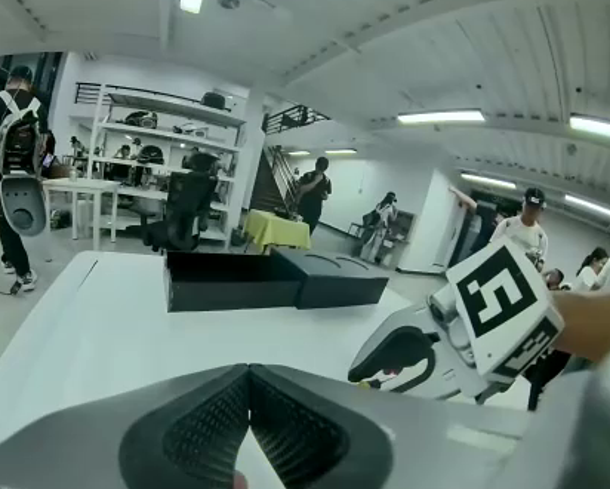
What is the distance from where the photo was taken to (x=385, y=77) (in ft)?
8.963

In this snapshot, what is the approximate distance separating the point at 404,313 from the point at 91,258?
524 mm

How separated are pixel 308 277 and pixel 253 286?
98 millimetres

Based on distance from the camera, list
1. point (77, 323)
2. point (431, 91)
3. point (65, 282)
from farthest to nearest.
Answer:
point (431, 91) → point (65, 282) → point (77, 323)

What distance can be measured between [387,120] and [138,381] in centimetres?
498.8

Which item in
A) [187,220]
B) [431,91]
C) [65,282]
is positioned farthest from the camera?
[431,91]

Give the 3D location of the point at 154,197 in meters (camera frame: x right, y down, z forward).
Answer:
(-1.854, -0.627, 2.377)

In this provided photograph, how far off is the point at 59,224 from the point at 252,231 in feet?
8.887

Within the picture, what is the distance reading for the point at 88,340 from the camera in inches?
6.16

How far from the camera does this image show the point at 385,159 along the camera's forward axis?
531.0 cm

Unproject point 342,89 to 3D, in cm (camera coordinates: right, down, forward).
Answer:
(70.9, -250.8, 336.0)

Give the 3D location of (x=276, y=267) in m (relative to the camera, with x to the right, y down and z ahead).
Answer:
(-0.060, 0.049, 0.470)

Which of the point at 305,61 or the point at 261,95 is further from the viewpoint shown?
the point at 261,95

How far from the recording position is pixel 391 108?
3602 millimetres

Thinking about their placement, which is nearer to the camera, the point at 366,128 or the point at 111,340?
the point at 111,340

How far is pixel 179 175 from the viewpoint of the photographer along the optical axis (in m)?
1.935

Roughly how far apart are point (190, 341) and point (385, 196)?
531.7cm

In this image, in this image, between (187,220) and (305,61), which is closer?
(187,220)

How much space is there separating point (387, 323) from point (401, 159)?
563.8 centimetres

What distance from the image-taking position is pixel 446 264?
6.177 meters

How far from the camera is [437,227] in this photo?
524.6 cm

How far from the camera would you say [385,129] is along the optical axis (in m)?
4.129

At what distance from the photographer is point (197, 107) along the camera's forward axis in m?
2.305
